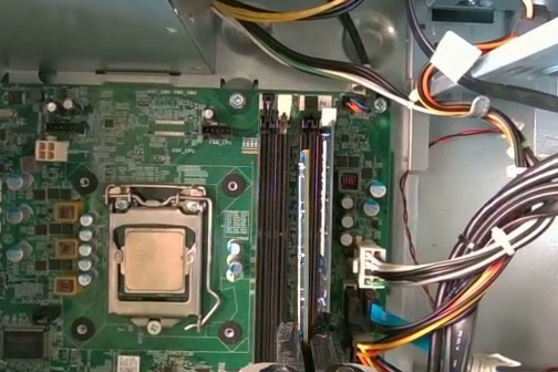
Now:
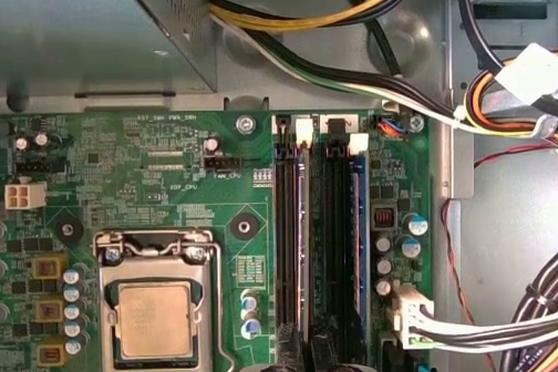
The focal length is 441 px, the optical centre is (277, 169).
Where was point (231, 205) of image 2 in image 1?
[223, 167]
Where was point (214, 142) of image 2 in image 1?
[210, 112]
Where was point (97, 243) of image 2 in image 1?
[109, 193]
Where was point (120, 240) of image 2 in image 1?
[128, 192]
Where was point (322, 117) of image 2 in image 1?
[301, 97]
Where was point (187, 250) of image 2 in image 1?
[184, 203]
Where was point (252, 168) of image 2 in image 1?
[242, 137]
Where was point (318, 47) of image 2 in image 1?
[301, 39]
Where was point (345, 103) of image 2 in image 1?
[321, 86]
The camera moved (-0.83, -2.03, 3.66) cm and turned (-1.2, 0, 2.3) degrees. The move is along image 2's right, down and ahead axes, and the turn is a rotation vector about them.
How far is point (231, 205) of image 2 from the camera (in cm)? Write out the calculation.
In image 1: (223, 167)
Lens distortion: small
With the camera's turn undone = (223, 167) rotated by (1.2, 0, -2.3) degrees = (223, 160)
Disparity in y = 160 - 205 = -45 px
Pixels from centre = 160 - 169 = -9 px
Depth = (focal length * move down - pixels from centre * move ahead) / disparity = (441 * (-2.03) - (-9) * 3.66) / (-45) = (-895.23 - (-32.94)) / (-45) = -862.29 / (-45) = 19.2 cm
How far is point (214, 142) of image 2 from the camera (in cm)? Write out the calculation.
In image 1: (210, 112)
Lens distortion: small
With the camera's turn undone = (210, 112) rotated by (1.2, 0, -2.3) degrees = (207, 105)
Disparity in y = 105 - 142 = -37 px
Pixels from centre = 105 - 169 = -64 px
Depth = (focal length * move down - pixels from centre * move ahead) / disparity = (441 * (-2.03) - (-64) * 3.66) / (-37) = (-895.23 - (-234.24)) / (-37) = -660.99 / (-37) = 17.9 cm
